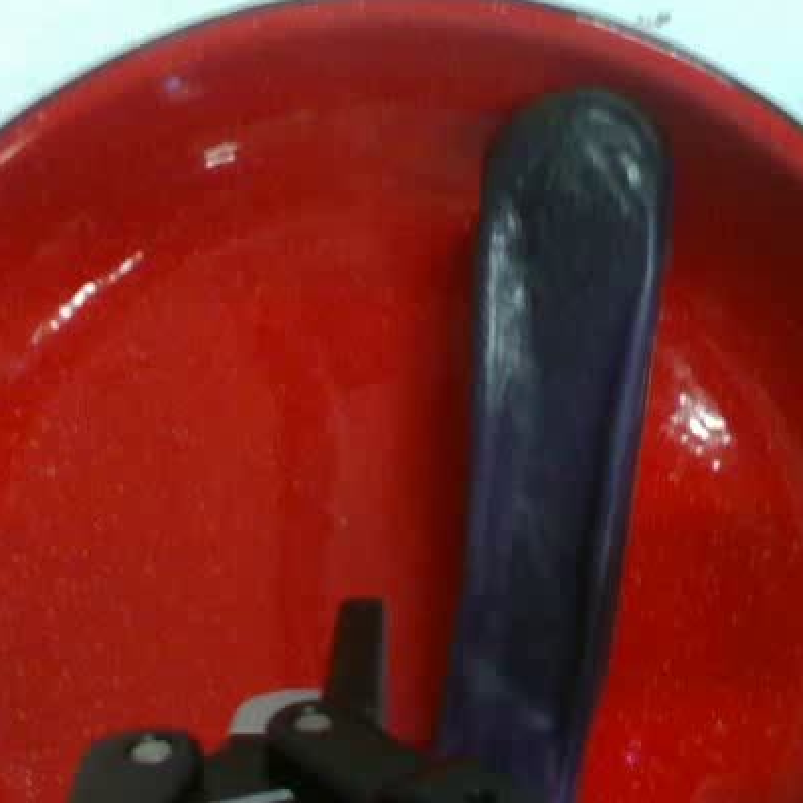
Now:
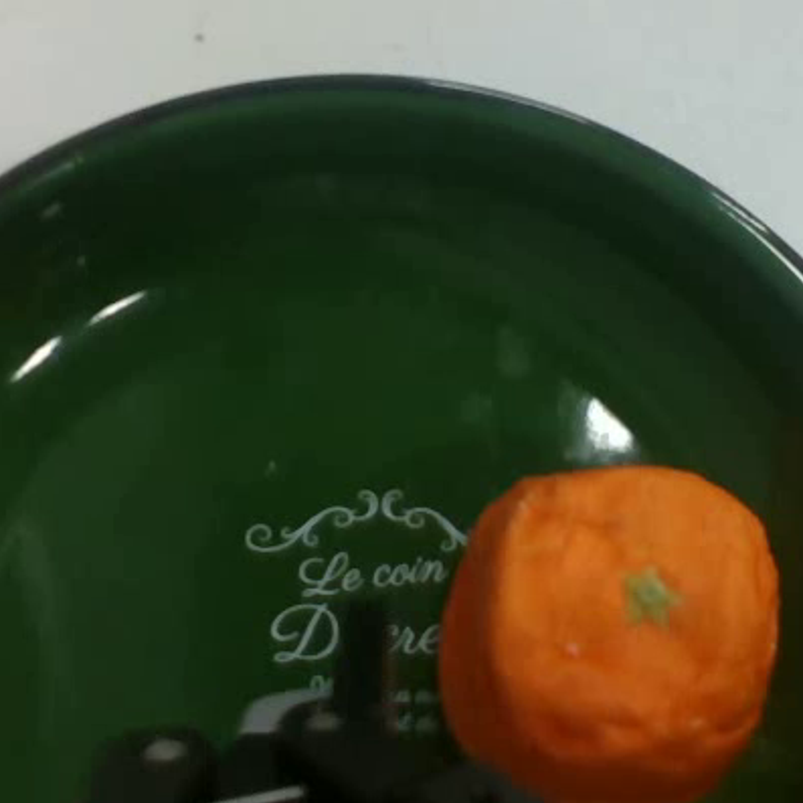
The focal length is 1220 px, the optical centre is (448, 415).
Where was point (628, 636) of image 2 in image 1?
out of view
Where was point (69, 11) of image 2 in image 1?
out of view
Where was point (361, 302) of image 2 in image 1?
out of view
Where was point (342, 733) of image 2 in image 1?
on the gripper
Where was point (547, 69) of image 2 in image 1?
out of view
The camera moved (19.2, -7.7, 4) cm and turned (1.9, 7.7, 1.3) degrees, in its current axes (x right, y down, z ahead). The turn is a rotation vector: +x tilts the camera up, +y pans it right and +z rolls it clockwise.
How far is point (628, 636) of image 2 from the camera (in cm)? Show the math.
Match in image 1: out of view, so can't triangulate
Estimated depth: about 19.4 cm
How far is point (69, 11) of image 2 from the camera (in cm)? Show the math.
Match in image 1: out of view, so can't triangulate
Estimated depth: about 29.5 cm
